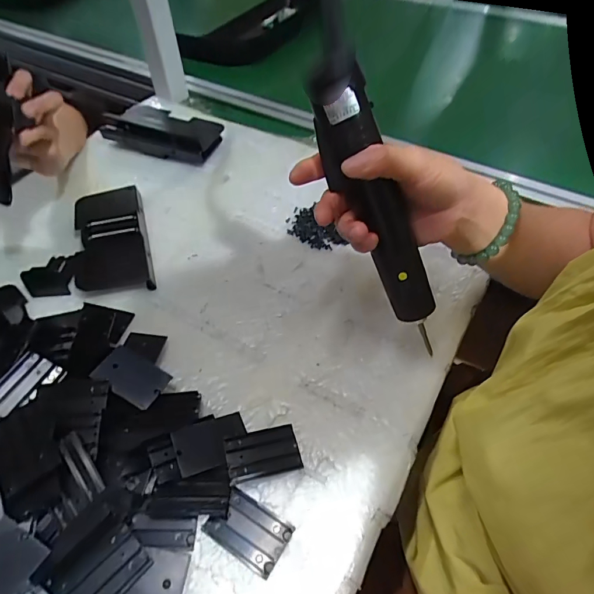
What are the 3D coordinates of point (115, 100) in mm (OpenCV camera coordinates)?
(-377, -408, 870)

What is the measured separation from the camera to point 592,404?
0.626 ft

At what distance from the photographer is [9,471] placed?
0.880 ft

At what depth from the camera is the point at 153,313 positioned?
0.410 metres

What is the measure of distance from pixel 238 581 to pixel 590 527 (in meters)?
0.208

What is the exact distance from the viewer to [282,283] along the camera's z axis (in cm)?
43.3

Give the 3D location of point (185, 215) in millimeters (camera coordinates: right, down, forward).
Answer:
(-133, -98, 502)

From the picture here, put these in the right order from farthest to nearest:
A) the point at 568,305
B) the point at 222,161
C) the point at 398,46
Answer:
the point at 398,46, the point at 222,161, the point at 568,305

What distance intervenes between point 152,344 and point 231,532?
174 mm

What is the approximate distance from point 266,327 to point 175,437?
130mm

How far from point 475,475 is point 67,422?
281 millimetres

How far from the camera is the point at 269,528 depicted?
0.291 m

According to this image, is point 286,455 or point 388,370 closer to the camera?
point 286,455

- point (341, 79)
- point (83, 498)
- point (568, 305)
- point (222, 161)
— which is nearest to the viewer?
point (568, 305)

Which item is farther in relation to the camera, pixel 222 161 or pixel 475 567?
pixel 222 161

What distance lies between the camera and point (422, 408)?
0.345m

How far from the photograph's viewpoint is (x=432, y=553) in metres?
0.346

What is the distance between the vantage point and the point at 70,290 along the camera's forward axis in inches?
16.72

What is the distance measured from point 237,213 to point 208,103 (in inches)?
11.86

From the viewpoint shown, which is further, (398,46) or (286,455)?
(398,46)

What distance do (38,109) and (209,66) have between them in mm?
384

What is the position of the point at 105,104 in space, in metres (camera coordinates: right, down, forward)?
(-0.404, -0.408, 0.888)

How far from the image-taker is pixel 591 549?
0.172 meters
